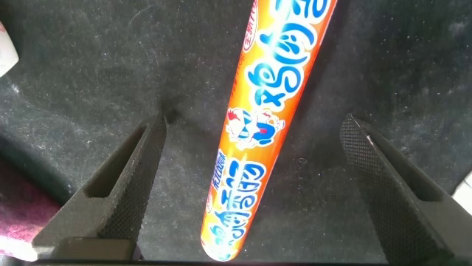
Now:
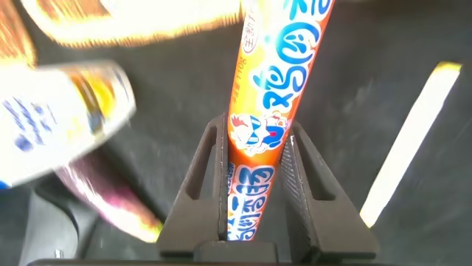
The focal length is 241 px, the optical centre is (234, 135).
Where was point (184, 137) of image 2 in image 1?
[117, 112]
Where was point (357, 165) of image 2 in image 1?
[445, 144]
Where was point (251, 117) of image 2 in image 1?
moved
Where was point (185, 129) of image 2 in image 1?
[115, 96]
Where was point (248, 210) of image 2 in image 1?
moved
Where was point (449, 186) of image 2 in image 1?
out of view
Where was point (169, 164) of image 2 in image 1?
[103, 159]
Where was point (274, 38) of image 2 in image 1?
moved
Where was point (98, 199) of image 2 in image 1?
out of view
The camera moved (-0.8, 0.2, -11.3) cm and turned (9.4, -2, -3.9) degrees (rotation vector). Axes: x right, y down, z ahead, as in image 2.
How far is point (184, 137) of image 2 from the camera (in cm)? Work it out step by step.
In image 1: (117, 112)
Lens distortion: small
Without the rotation = (117, 112) rotated by (-9.4, 2, 3.9) degrees = (128, 144)
Disparity in x = 128 - 184 = -56 px
Pixels from centre = 128 - 234 = -106 px
Depth = (focal length × move right - pixels from centre × move ahead) / disparity = (241 × (-0.8) - (-106) × (-11.3)) / (-56) = (-192.8 - 1197.8) / (-56) = -1390.6 / (-56) = 24.8 cm
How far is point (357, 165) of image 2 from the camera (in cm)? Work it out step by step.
In image 1: (445, 144)
Lens distortion: small
Without the rotation = (445, 144) rotated by (-9.4, 2, 3.9) degrees = (463, 201)
Disparity in x = 463 - 357 = 106 px
Pixels from centre = 463 - 234 = 229 px
Depth = (focal length × move right - pixels from centre × move ahead) / disparity = (241 × (-0.8) - 229 × (-11.3)) / 106 = (-192.8 - (-2587.7)) / 106 = 2394.9 / 106 = 22.6 cm
